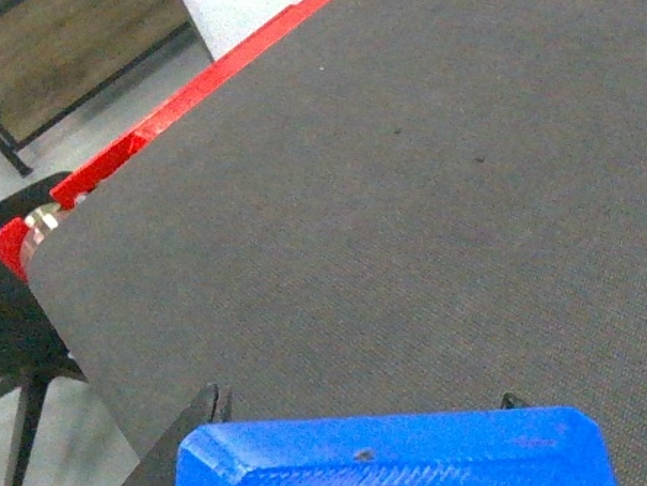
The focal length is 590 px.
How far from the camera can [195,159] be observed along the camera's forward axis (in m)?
0.496

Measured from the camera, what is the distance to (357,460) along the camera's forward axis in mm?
59

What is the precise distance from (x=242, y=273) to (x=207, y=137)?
175 millimetres

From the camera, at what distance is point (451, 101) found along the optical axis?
1.405 feet

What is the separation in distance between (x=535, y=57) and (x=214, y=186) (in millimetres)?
259

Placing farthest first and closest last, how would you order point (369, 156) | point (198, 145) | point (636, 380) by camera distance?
point (198, 145) → point (369, 156) → point (636, 380)

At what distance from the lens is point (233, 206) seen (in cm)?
43.5

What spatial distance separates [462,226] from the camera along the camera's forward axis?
0.344 m

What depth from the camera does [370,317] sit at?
323 millimetres

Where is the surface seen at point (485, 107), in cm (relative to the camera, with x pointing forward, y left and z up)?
(41.1, -11.3, 9.5)

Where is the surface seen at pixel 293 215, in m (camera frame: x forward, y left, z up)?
(0.402, 0.021, 0.019)

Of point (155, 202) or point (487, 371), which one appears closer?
point (487, 371)

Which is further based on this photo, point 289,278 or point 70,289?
point 70,289

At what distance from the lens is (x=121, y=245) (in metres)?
0.463

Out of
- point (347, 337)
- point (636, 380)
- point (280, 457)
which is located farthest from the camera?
point (347, 337)

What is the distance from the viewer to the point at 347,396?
300mm

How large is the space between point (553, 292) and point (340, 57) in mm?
314

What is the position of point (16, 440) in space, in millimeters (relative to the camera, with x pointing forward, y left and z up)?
(1248, 671, -431)

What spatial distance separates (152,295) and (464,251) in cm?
21.9

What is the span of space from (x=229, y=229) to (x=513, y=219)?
0.643 ft

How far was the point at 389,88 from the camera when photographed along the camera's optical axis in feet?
1.532

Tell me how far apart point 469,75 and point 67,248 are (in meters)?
0.357
